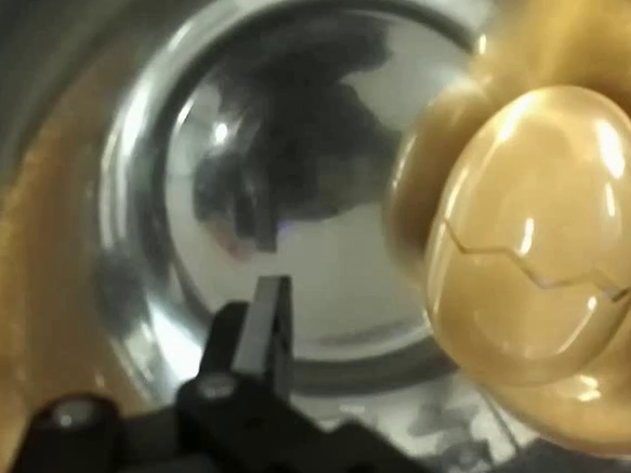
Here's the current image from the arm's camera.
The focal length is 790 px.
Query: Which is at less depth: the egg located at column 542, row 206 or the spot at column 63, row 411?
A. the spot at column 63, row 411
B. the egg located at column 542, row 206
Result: A
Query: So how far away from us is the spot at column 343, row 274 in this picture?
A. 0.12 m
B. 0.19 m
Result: B
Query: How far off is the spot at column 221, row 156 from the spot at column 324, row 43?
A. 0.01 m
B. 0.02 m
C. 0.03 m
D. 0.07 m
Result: C
